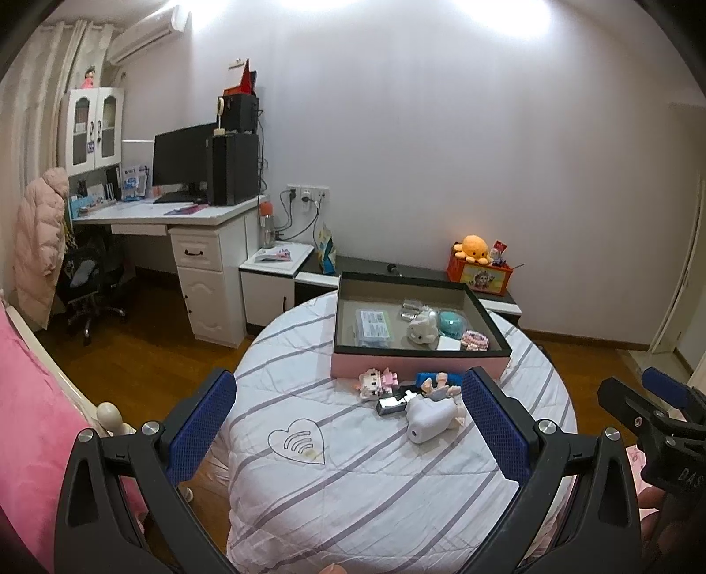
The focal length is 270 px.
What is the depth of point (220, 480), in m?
0.732
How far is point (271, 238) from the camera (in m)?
1.494
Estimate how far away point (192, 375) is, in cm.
117.9
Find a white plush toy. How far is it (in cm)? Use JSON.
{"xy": [422, 330], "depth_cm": 43.4}
